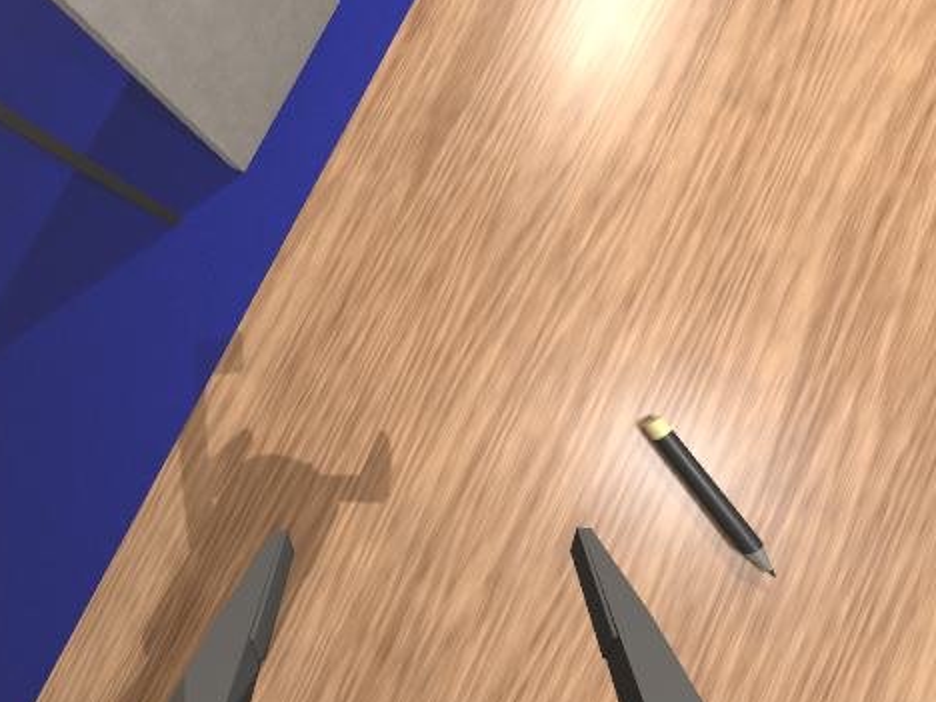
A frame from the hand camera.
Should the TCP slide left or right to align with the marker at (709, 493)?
right
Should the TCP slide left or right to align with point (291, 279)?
left
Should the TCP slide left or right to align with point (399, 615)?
left
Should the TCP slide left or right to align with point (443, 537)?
right
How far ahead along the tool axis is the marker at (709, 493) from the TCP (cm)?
Still 11.6 centimeters.
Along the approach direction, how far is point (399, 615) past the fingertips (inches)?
3.5 inches along the approach axis.
